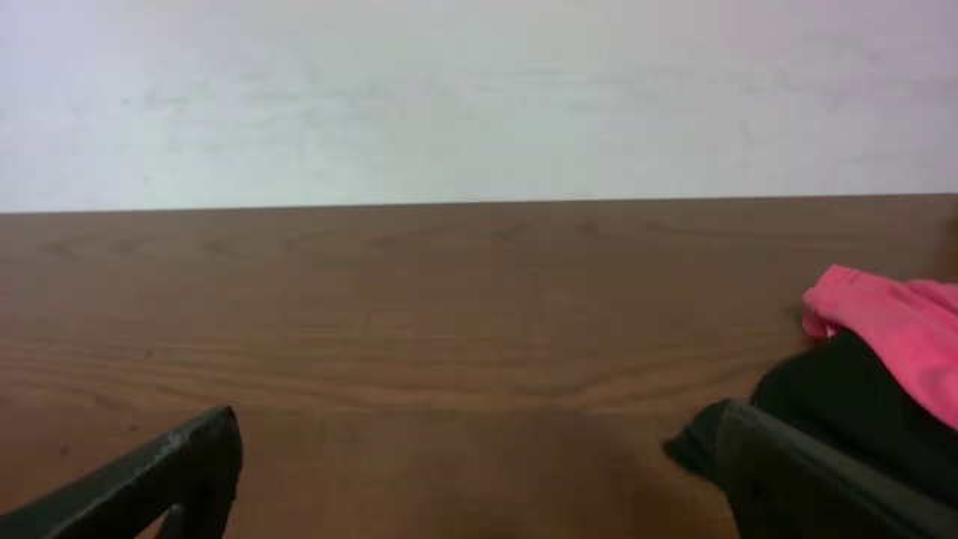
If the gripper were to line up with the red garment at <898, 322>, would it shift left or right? right
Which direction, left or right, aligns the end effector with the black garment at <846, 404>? right
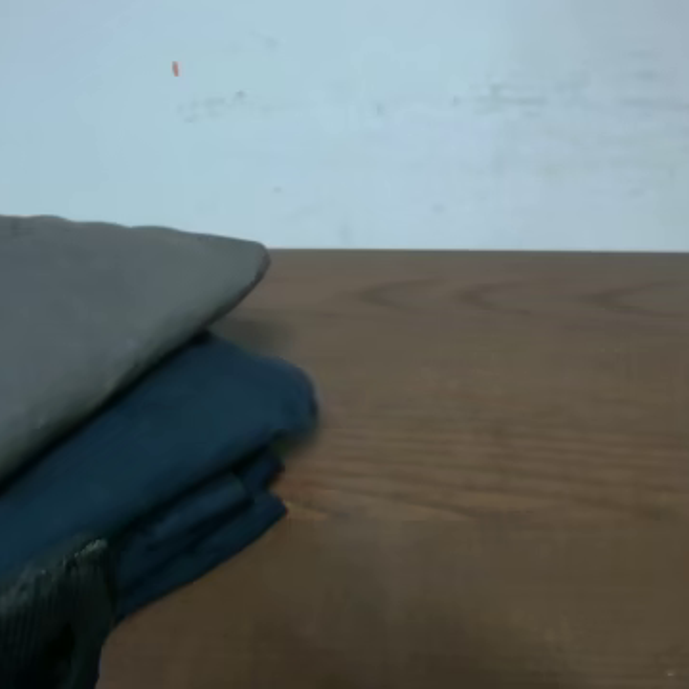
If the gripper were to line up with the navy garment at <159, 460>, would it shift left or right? left
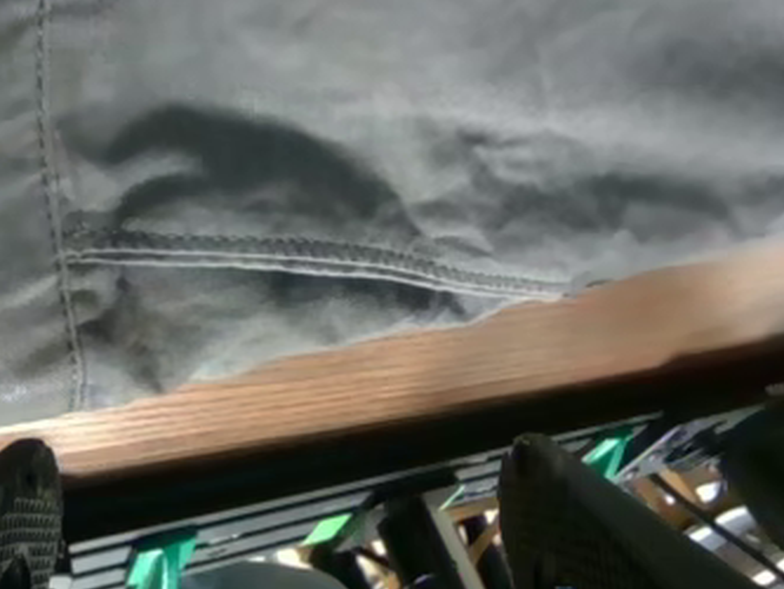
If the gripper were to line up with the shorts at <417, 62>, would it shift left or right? right
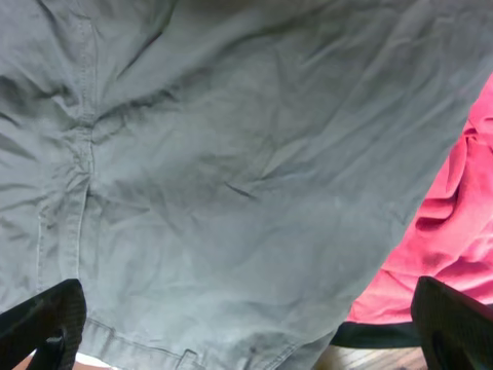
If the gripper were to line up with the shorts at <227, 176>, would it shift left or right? left
